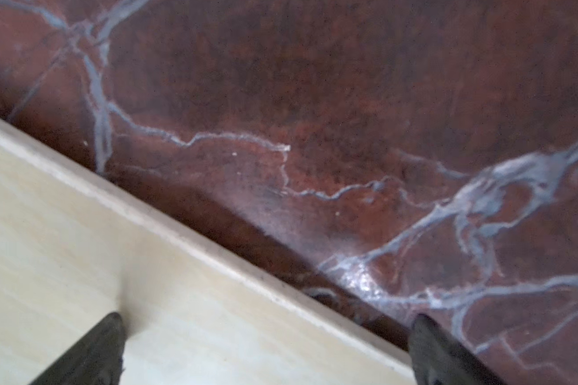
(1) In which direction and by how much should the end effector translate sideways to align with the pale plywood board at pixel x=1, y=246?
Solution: 9.5 cm to the left
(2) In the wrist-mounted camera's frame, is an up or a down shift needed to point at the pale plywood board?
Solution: Up
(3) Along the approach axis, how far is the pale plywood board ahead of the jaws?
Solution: 1.8 cm
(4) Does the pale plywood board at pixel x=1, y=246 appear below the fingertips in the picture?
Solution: No
